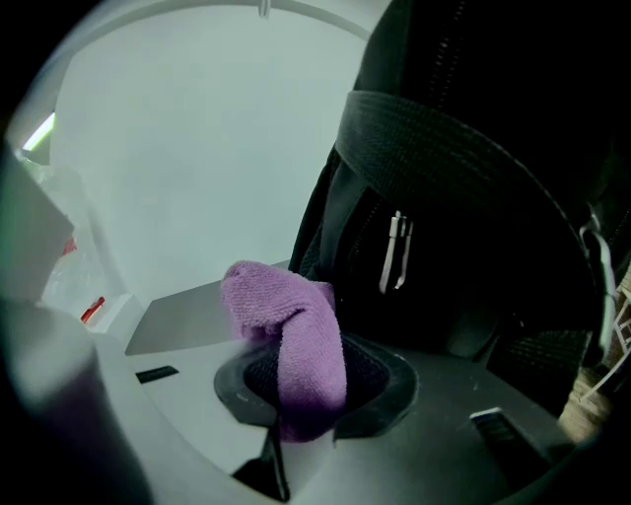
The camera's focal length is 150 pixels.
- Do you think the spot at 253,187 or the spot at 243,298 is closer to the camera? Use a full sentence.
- Of the two, the spot at 253,187 and the spot at 243,298, the one nearest the camera is the spot at 243,298.
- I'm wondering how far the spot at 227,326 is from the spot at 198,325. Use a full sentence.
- Between the spot at 198,325 and the spot at 227,326, the distance is 92 mm.
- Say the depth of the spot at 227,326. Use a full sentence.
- From the lens, the spot at 227,326 is about 312 mm away.
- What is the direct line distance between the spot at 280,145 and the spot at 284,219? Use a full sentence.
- The 3D distance between the spot at 280,145 and the spot at 284,219 comes to 285 mm.
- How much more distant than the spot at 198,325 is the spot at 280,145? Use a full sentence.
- The range offset of the spot at 280,145 beyond the spot at 198,325 is 166 mm.
